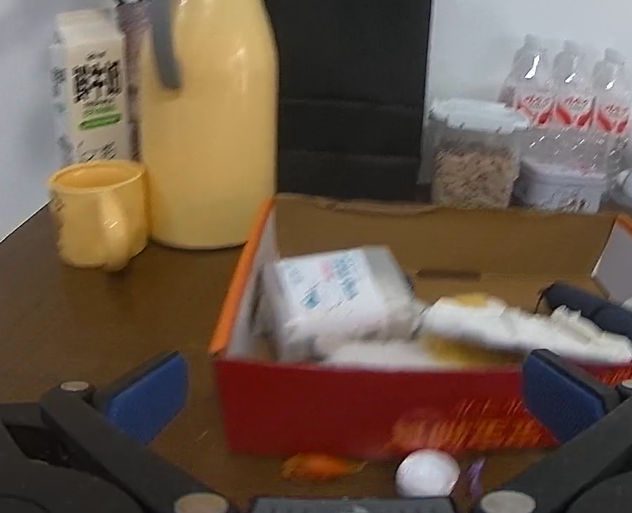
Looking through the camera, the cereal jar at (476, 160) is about 0.593 m away.
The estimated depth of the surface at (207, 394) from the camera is 0.324 m.
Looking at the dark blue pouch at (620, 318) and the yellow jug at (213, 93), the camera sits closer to the dark blue pouch.
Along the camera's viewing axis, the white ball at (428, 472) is 0.253 m out.
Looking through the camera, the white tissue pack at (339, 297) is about 0.317 m away.
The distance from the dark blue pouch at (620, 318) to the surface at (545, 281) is 0.166 m.
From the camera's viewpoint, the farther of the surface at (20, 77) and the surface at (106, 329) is the surface at (20, 77).
